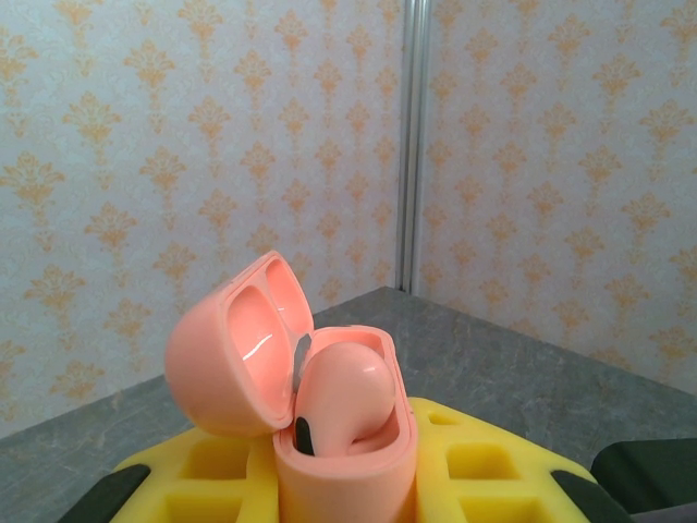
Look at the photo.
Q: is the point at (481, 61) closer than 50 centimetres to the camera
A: no
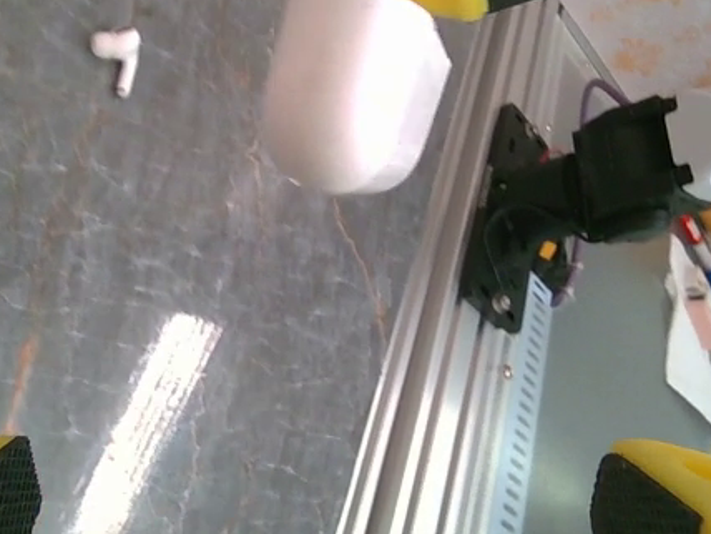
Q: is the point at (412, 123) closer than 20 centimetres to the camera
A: yes
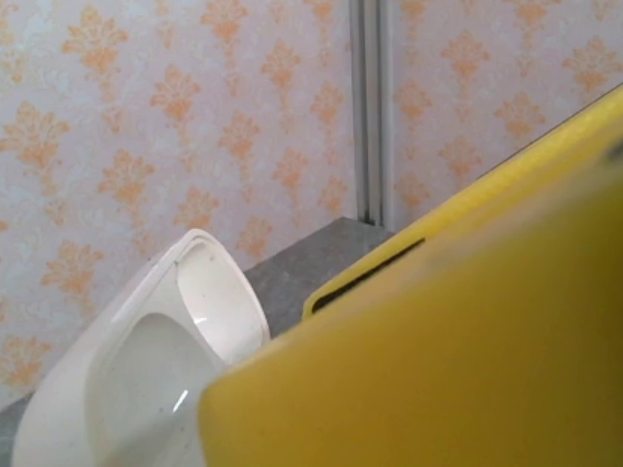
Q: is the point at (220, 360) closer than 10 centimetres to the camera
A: yes
